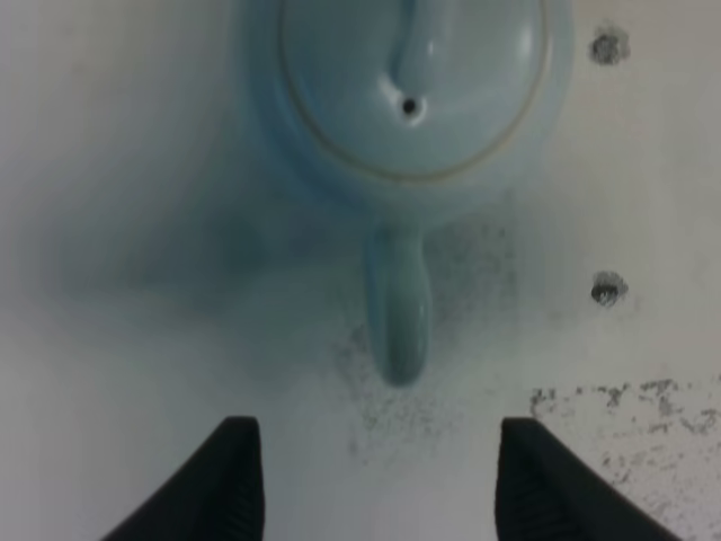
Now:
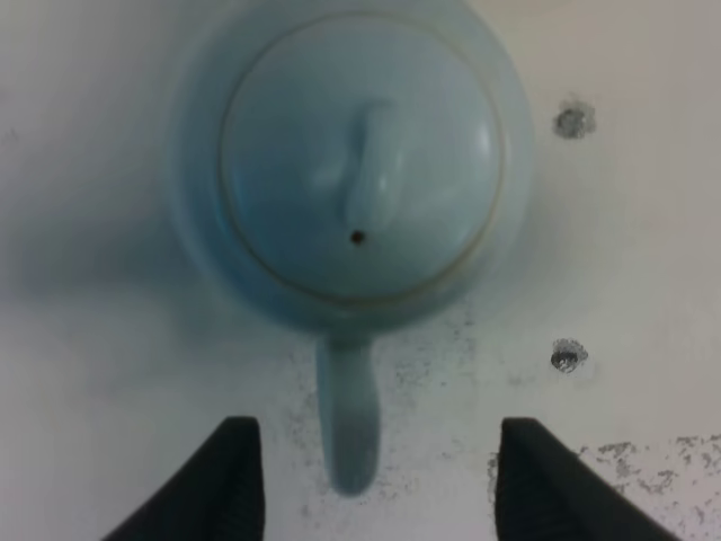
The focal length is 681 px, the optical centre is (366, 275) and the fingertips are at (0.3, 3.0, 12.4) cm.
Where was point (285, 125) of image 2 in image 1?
out of view
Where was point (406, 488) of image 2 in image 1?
[450, 425]
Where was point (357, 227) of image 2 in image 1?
[408, 95]
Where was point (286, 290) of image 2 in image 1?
[340, 167]
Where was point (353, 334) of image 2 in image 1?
[402, 218]
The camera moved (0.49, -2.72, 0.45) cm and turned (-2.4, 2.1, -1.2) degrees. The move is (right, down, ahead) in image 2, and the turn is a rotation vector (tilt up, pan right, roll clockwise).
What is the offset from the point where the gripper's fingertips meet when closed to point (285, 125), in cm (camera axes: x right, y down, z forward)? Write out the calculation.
Same point in image 1: out of view, so can't triangulate
Depth by eye ~ 10.8 cm
Right of the camera = (x - centre x) * depth / focal length = (285 - 366) * 10.8 / 681 = -1.3 cm
Down from the camera = (y - centre y) * depth / focal length = (125 - 275) * 10.8 / 681 = -2.4 cm
Offset = (right, down, depth) - fingertips = (-1.3, -2.4, 10.8) - (0.3, 3.0, 12.4) = (-1.6, -5.4, -1.6) cm
Between the fingers? no
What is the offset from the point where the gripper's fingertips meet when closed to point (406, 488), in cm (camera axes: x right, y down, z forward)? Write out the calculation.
Same point in image 1: (450, 425)
Lens distortion: small
With the camera's turn undone = (450, 425) rotated by (2.4, -2.1, 1.2) degrees = (421, 396)
Parallax in y = 396 - 488 = -92 px
Pixels from centre = 396 - 275 = 121 px
Depth = (focal length * move down - pixels from centre * move ahead) / parallax = (681 * (-2.72) - 121 * 0.45) / (-92) = (-1852.32 - 54.45) / (-92) = -1906.77 / (-92) = 20.7 cm
Right of the camera = (x - centre x) * depth / focal length = (406 - 366) * 20.7 / 681 = 1.2 cm
Down from the camera = (y - centre y) * depth / focal length = (488 - 275) * 20.7 / 681 = 6.5 cm
Offset = (right, down, depth) - fingertips = (1.2, 6.5, 20.7) - (0.3, 3.0, 12.4) = (0.9, 3.5, 8.3) cm
Between the fingers? no
